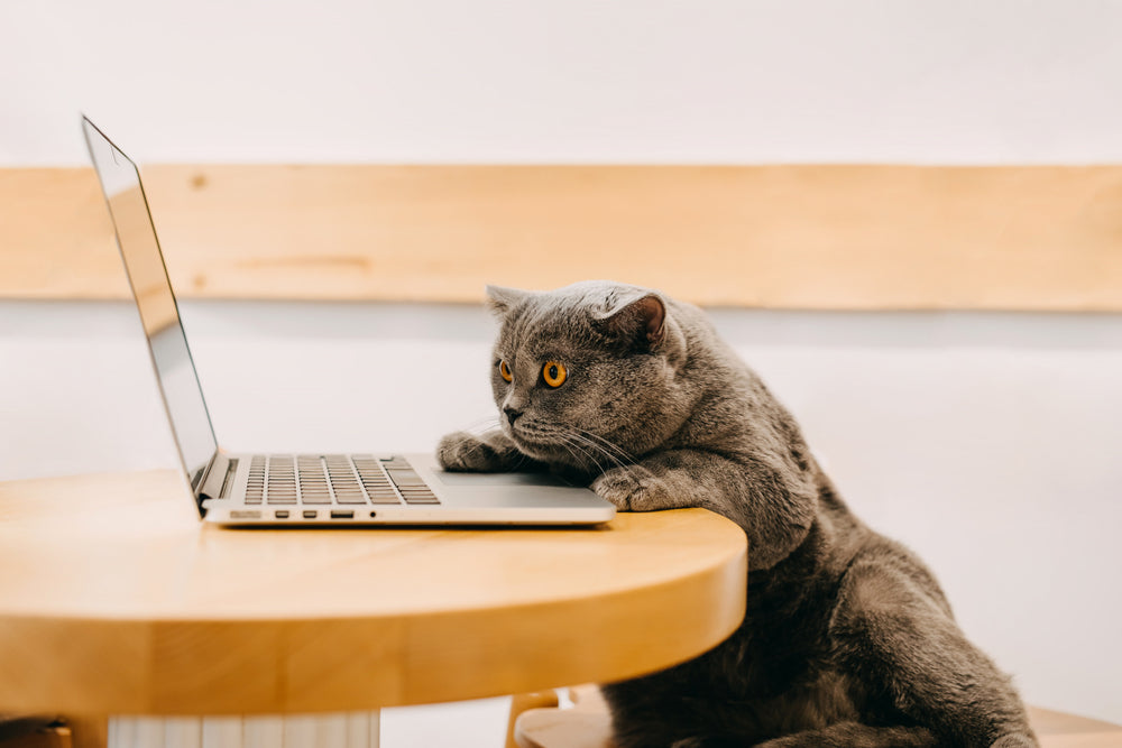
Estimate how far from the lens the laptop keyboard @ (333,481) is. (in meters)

The laptop keyboard @ (333,481) sits about 0.590 meters away.

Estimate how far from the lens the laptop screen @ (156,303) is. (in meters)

The laptop screen @ (156,303) sits about 0.594 meters away.

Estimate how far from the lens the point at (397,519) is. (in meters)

The point at (397,519) sits about 0.503 meters away.

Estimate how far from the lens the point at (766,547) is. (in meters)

The point at (766,547) sits about 0.630 meters away.

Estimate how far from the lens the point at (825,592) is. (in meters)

The point at (825,592) sits about 0.682 meters away.

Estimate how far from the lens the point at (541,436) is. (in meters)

The point at (541,436) sits about 0.635 meters away.

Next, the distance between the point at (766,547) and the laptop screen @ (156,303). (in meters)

About 0.373 meters apart.

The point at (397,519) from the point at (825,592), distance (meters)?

Approximately 0.310 meters.

